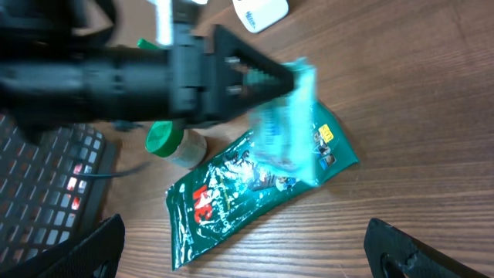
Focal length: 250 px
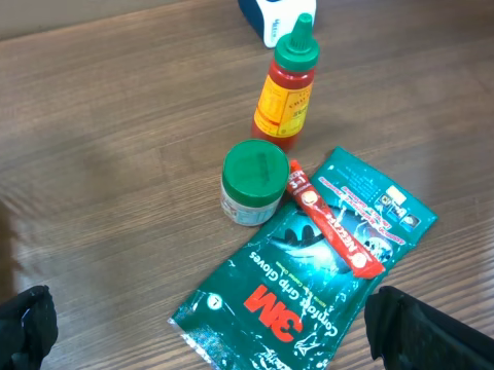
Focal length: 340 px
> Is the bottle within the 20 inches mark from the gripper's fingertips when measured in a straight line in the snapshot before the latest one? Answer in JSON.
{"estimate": true}
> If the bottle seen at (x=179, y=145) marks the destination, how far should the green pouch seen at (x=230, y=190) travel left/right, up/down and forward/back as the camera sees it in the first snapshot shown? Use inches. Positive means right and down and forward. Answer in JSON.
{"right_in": -3.2, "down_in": -2.4, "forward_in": 1.3}
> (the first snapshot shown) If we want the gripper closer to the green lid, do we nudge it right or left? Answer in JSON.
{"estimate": "left"}
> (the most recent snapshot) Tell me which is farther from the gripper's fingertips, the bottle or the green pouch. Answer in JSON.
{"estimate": "bottle"}
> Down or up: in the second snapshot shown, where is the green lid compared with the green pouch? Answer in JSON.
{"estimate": "up"}
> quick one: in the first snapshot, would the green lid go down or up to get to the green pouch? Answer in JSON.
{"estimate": "down"}
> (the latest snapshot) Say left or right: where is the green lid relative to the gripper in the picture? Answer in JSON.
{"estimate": "right"}
